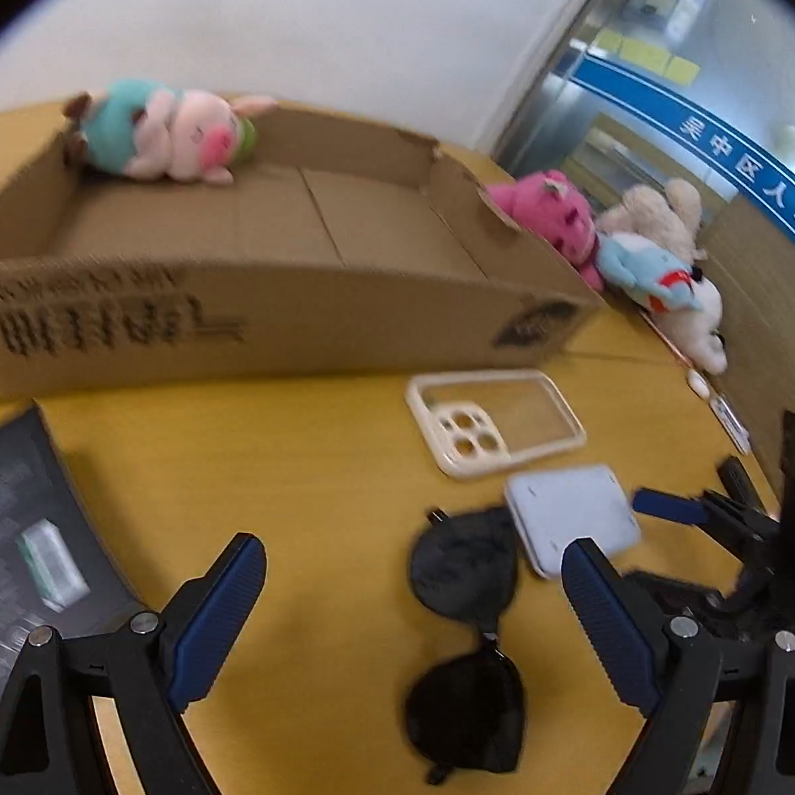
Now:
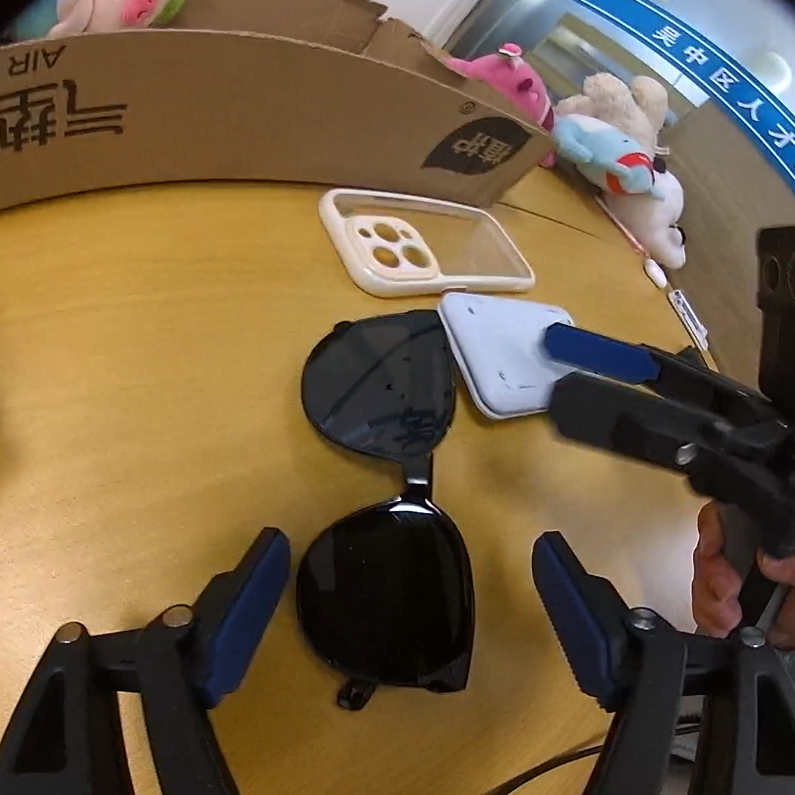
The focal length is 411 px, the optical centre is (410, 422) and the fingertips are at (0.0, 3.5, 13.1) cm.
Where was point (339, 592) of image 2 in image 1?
[433, 710]
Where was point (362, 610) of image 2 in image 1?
[450, 722]
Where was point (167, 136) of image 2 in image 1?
[281, 343]
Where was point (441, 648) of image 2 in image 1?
[501, 744]
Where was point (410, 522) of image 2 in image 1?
[484, 662]
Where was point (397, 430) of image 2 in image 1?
[476, 600]
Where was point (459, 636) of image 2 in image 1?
[515, 737]
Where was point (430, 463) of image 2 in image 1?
[498, 623]
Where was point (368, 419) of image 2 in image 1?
[457, 593]
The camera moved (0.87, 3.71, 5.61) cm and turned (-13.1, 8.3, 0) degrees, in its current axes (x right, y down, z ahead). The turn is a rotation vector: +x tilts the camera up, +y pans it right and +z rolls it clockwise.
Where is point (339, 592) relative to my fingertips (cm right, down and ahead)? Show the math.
Match in image 1: (433, 710)
Lens distortion: too large to triangulate
Depth by eye: about 11.3 cm
Right of the camera: about -2.1 cm
Down from the camera: about 5.0 cm
From the fingertips = (right, down, depth) - fingertips = (-2.1, 5.0, 11.3) - (0.0, 3.5, 13.1) = (-2.1, 1.5, -1.8) cm
Between the fingers? maybe
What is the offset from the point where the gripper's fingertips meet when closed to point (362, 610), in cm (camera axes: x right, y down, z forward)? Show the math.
Match in image 1: (450, 722)
Lens distortion: too large to triangulate
Depth by eye: about 11.3 cm
Right of the camera: about -1.5 cm
Down from the camera: about 5.6 cm
From the fingertips = (right, down, depth) - fingertips = (-1.5, 5.6, 11.3) - (0.0, 3.5, 13.1) = (-1.5, 2.1, -1.8) cm
Between the fingers? maybe
